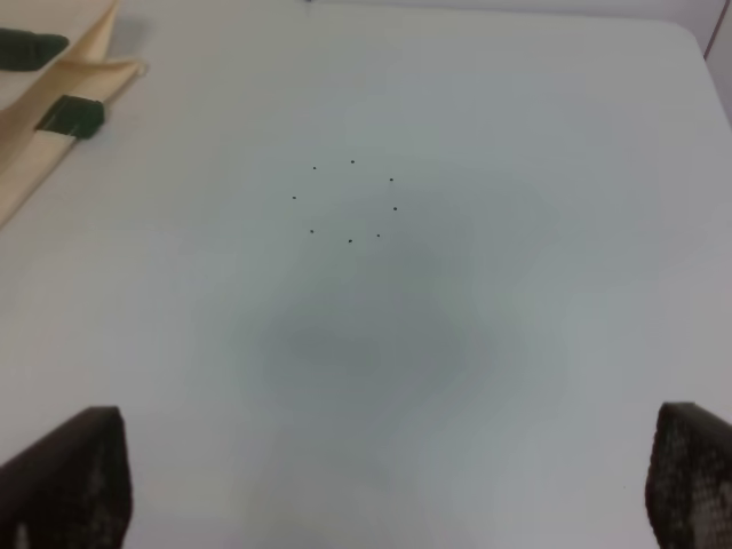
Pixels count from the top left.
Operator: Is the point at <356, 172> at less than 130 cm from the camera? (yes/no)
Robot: Yes.
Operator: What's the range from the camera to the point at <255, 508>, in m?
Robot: Roughly 0.376 m from the viewpoint.
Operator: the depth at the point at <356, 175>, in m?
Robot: Maybe 0.540 m.
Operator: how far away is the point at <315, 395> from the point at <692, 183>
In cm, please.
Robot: The distance is about 32.6 cm.
